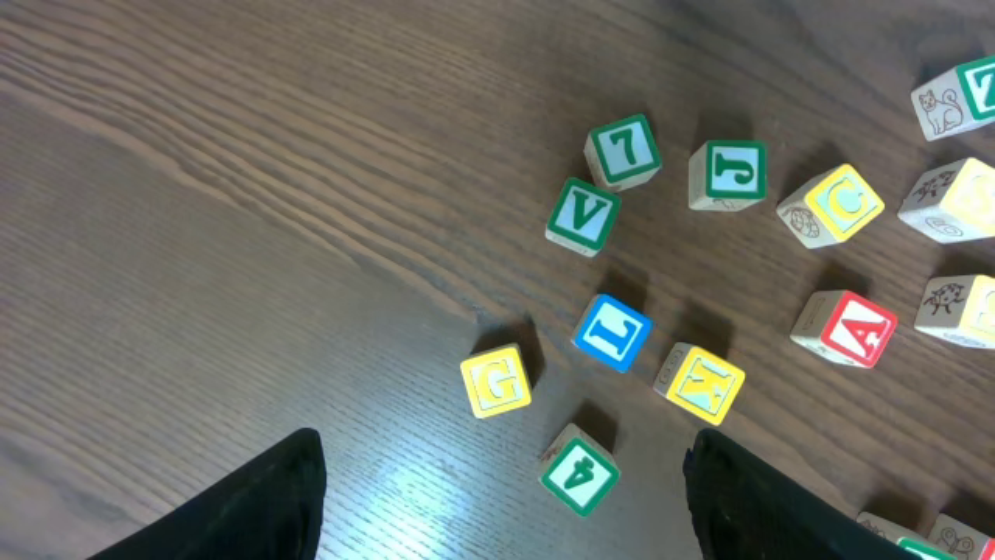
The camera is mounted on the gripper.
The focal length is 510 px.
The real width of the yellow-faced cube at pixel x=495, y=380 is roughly 1.2 inches.
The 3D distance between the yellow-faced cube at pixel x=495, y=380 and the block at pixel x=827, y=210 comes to 7.3 inches.
